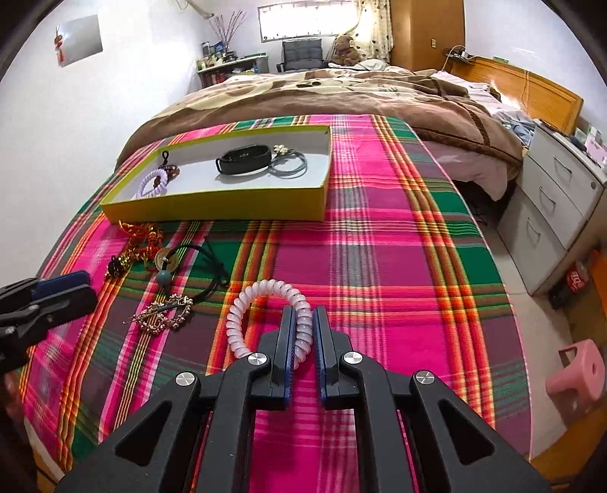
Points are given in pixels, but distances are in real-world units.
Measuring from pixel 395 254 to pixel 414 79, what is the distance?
4.506 feet

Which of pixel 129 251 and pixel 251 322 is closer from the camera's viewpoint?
pixel 251 322

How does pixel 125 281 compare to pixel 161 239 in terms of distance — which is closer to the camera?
pixel 125 281

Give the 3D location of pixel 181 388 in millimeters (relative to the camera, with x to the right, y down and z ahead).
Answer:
(-39, 44, 60)

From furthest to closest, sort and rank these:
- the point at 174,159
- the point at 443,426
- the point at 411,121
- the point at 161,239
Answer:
the point at 411,121, the point at 174,159, the point at 161,239, the point at 443,426

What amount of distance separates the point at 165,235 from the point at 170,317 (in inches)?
3.74

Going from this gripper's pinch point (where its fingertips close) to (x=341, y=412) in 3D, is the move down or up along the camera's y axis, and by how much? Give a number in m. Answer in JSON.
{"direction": "down", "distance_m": 0.044}

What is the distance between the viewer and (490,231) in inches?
32.25

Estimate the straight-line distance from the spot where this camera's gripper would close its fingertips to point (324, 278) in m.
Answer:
0.036

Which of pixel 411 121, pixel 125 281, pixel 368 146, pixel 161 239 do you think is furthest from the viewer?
pixel 411 121

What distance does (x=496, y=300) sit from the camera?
4.89 inches

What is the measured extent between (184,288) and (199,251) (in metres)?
0.036

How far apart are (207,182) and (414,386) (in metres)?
0.272

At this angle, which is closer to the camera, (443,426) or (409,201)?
(443,426)

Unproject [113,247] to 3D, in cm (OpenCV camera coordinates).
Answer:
(-21.2, -0.8, 20.1)

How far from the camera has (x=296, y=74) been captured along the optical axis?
113.2 cm

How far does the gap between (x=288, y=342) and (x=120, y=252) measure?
0.710 ft

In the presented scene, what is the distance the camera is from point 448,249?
16.0cm

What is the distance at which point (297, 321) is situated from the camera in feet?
0.397

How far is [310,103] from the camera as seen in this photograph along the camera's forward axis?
67.5 cm

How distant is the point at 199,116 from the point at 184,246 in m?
0.784

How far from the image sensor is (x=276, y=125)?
36.8 cm

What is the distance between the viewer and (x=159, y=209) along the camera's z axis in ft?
0.654

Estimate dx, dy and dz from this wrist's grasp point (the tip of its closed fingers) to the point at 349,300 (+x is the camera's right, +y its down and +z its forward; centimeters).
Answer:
(2.9, -0.8, 1.3)

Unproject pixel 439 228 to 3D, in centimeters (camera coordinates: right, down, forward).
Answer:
(11.7, -2.2, 17.4)

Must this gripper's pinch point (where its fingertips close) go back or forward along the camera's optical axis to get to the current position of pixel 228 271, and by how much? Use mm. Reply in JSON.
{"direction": "forward", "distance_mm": 37}

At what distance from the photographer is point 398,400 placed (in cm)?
6.3
